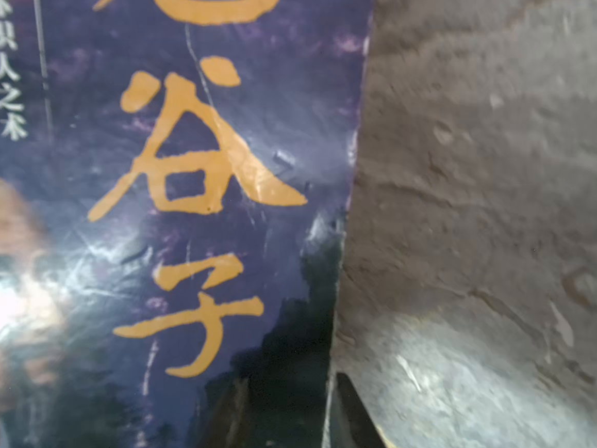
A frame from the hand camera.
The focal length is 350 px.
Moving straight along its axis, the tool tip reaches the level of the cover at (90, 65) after 0.019 metres.
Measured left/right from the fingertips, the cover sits 0.046 metres to the left.
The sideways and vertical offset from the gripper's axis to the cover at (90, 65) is 0.046 metres to the left and 0.078 metres up.
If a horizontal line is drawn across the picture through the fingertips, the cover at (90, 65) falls above it.
